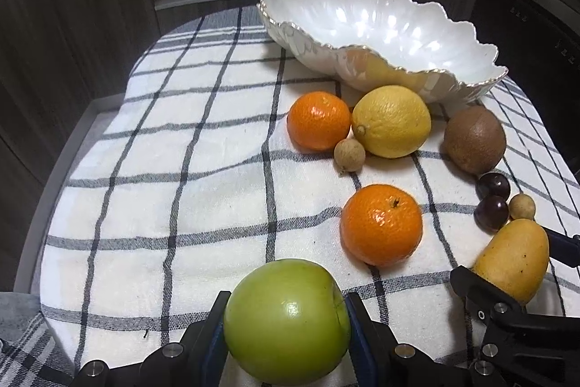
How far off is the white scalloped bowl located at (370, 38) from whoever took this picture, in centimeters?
About 29.7 cm from the camera.
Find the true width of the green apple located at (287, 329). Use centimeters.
I'd say 4.1 cm.
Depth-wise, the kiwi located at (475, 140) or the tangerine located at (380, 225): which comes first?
the tangerine
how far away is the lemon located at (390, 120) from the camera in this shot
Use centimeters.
Approximately 16.3 cm.
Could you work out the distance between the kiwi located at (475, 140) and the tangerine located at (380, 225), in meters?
Just about 0.124 m.
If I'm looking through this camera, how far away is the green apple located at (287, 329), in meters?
Roughly 0.078 m from the viewpoint.
